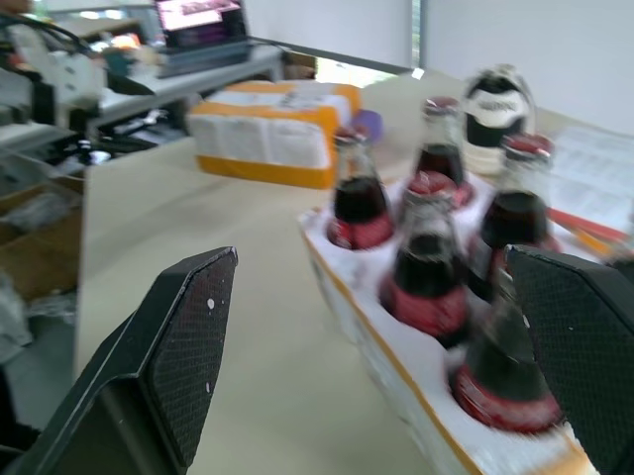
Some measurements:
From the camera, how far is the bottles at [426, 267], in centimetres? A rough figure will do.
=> 23 centimetres
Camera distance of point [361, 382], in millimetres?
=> 316 millimetres
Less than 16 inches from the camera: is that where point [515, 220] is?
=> yep
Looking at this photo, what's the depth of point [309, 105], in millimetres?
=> 566 millimetres
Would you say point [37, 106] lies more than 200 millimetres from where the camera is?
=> yep
